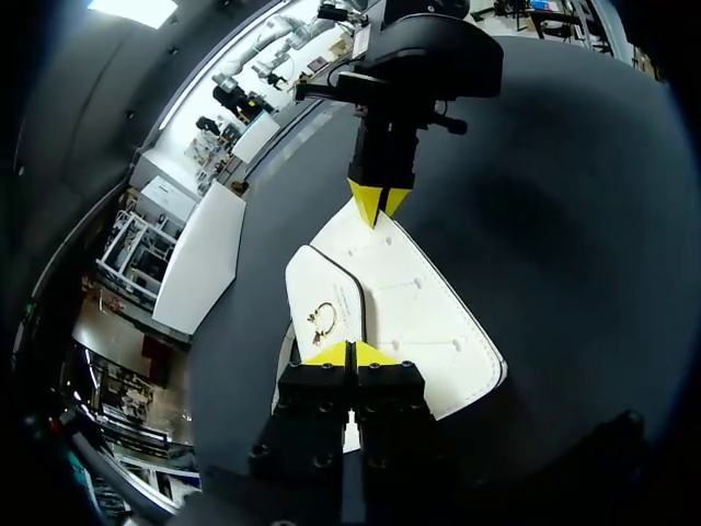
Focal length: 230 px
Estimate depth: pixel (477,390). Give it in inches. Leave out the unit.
3.5

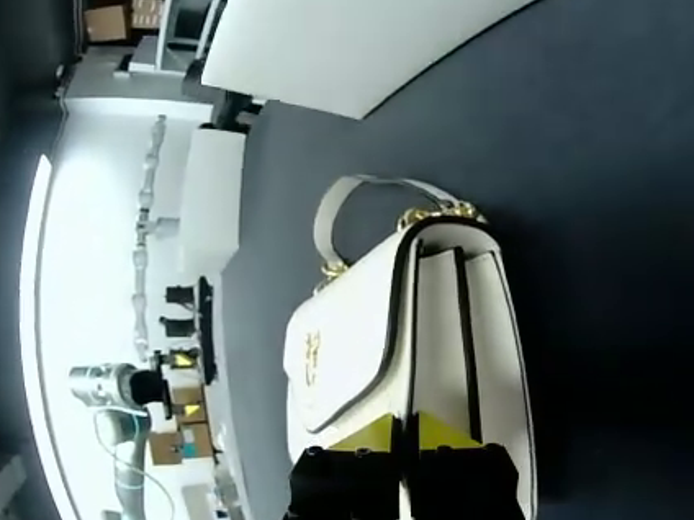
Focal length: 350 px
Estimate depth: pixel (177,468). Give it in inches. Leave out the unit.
102.8

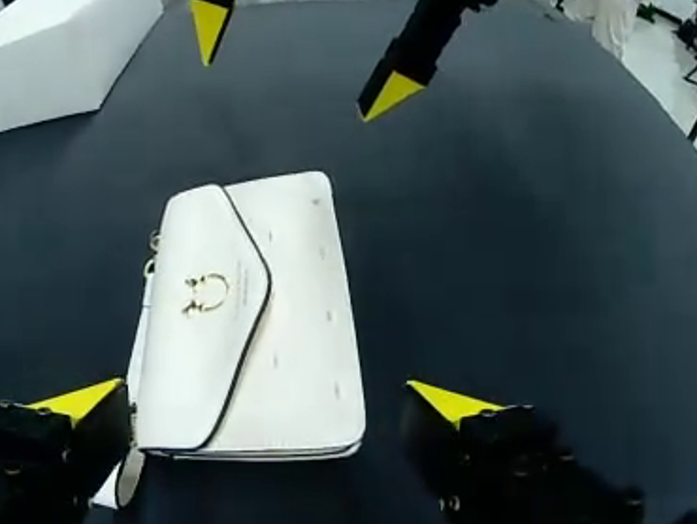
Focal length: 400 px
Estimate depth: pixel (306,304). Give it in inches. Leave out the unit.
9.7

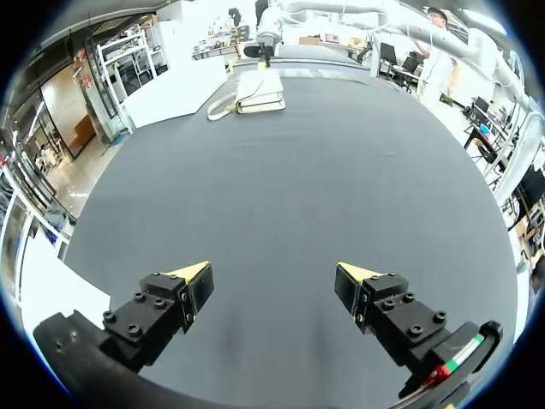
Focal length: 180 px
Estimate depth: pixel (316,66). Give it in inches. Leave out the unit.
38.4

